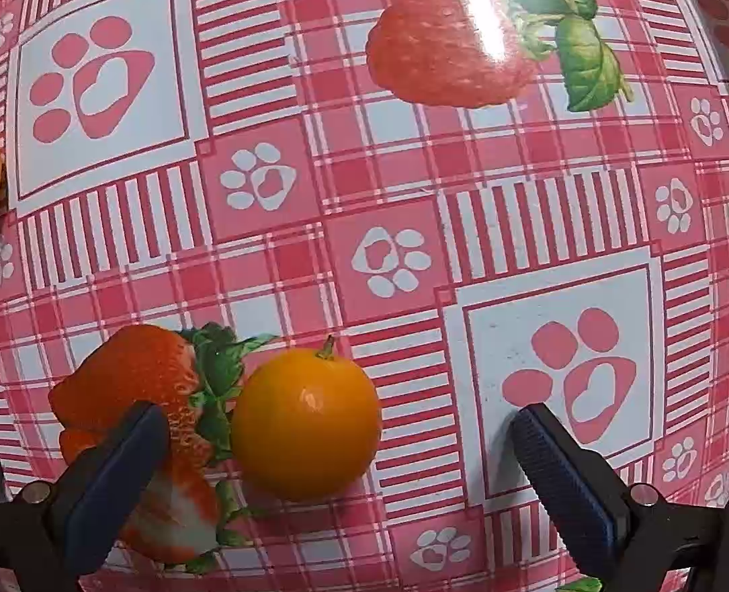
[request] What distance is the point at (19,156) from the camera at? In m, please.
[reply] 0.100 m
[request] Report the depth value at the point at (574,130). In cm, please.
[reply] 11.1 cm
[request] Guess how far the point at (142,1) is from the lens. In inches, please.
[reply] 3.8 in
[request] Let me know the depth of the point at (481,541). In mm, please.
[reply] 125 mm
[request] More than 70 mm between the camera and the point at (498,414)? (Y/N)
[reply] Y
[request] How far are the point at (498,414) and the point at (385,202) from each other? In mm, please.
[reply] 72 mm
